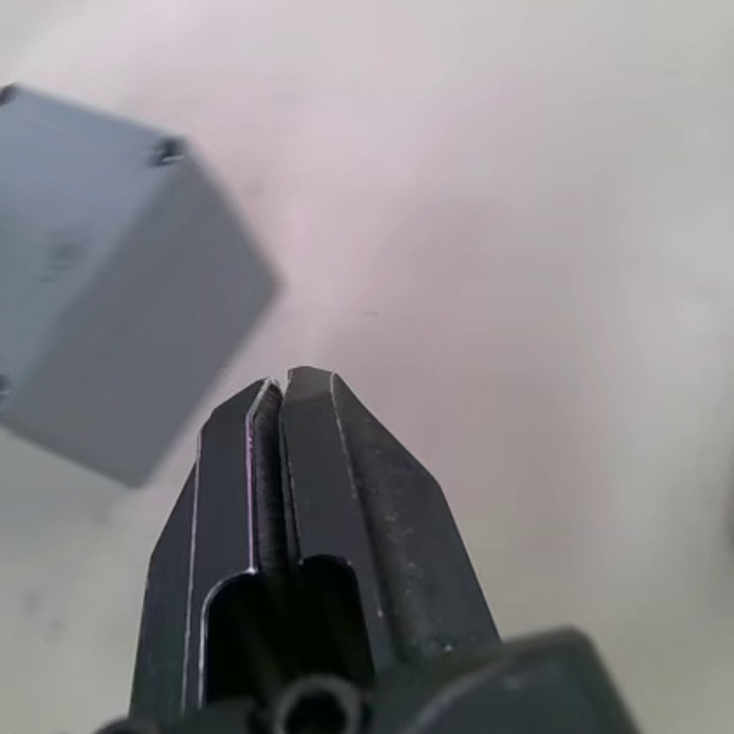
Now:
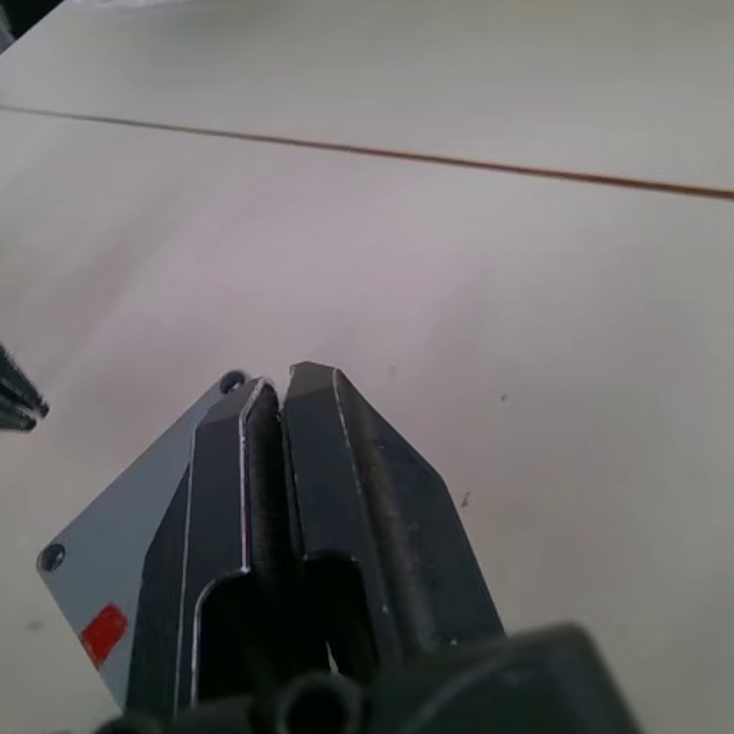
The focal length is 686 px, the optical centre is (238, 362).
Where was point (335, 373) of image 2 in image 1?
on the gripper
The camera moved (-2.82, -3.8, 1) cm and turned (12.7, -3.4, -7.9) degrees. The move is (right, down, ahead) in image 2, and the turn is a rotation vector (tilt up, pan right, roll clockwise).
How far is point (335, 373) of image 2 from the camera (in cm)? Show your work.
Same point in image 1: it moves with the camera, so can't triangulate
Estimated depth ≈ 8.4 cm
